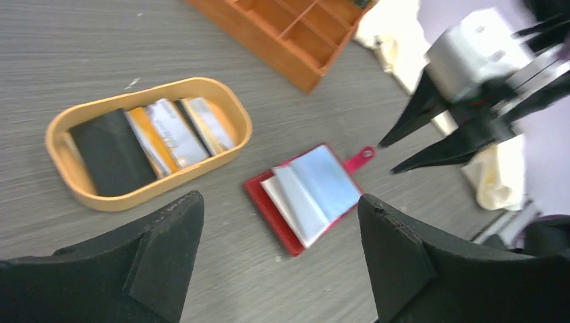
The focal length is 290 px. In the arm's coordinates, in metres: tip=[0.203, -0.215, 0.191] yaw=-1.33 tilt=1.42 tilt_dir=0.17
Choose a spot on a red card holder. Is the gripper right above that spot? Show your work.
Red card holder: at (361, 158)
Where the gripper would land: (206, 263)
Gap right in the picture ~ 0.204 m
Gap up in the picture ~ 0.168 m
Picture right, in the arm's axes = (cos(yaw), sin(yaw)) = (cos(-1.33), sin(-1.33)) = (0.238, -0.971)
Picture up, in the arm's axes = (-sin(yaw), cos(yaw)) = (0.971, 0.238)
Move = gap right * picture right + gap up * picture up = 0.204 * (0.238, -0.971) + 0.168 * (0.971, 0.238) = (0.212, -0.158) m
New position = tip + move = (0.203, -0.215) + (0.212, -0.158) = (0.415, -0.373) m
Length of the move = sqrt(0.212**2 + (-0.158)**2) = 0.264 m
Lined up (within 0.02 m)? 0.264 >= 0.02, so no
